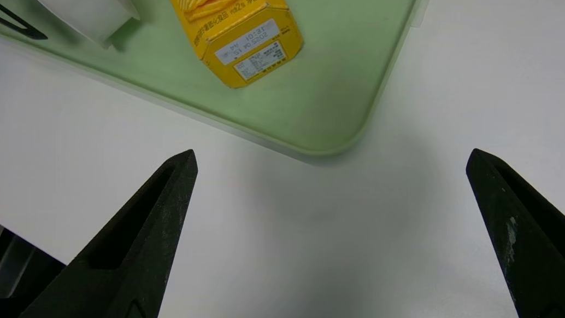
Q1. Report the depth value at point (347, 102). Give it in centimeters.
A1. 23.7 cm

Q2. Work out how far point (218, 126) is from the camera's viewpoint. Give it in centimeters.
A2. 26.2 cm

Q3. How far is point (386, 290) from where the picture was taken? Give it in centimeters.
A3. 20.7 cm

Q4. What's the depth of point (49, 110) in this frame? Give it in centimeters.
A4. 31.0 cm

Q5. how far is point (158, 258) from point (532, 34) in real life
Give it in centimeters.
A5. 24.8 cm

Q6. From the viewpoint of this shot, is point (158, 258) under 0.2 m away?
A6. yes

